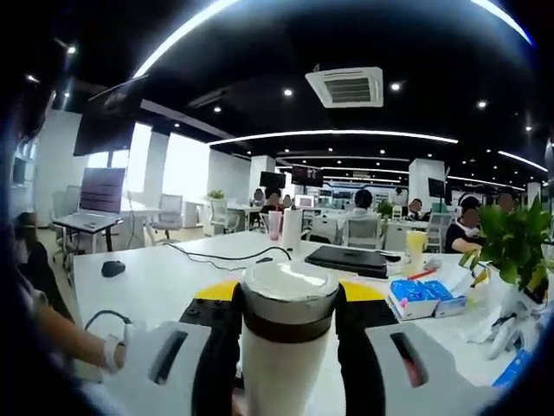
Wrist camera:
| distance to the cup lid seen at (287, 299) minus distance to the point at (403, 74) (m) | -1.6 |
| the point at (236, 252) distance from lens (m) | 0.8 |
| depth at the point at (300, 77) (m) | 2.4 |
